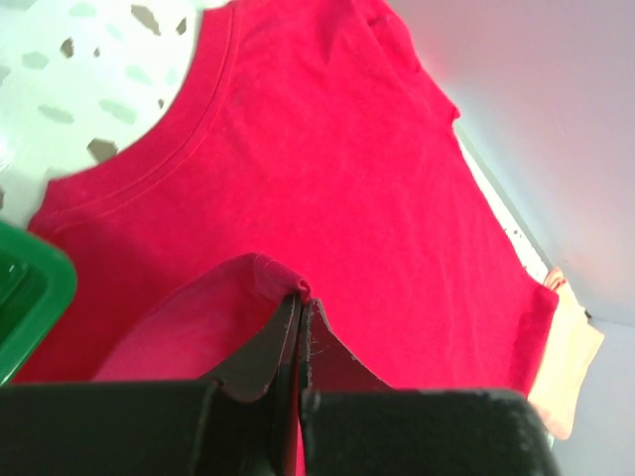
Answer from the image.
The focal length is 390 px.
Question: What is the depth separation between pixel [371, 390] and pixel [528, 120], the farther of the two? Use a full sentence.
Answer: Along the optical axis, pixel [528, 120] lies beyond pixel [371, 390] by 35.1cm.

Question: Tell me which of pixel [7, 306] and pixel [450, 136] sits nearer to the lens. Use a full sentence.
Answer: Looking at pixel [7, 306] and pixel [450, 136], the camera sits closer to pixel [7, 306].

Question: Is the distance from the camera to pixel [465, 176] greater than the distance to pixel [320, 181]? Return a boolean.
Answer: true

